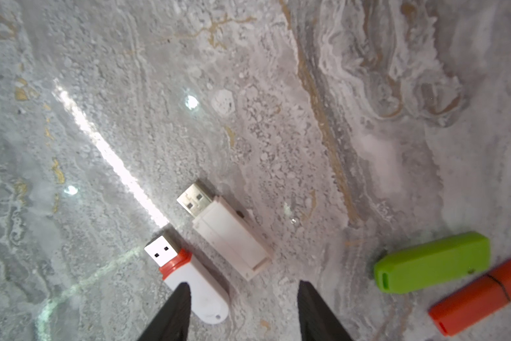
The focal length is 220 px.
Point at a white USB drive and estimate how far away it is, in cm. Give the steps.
Position in the image: (181, 268)
Edges: (152, 241), (226, 318)
Size in the image = √((226 − 152)² + (318 − 241)²) = 107 px
Real size ≈ 5.5 cm
Depth = focal length × real size ÷ size in the image = 220 × 5.5 ÷ 107 = 11.3 cm
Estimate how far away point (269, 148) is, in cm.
10.3
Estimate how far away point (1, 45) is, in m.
0.088
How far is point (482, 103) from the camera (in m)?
0.102
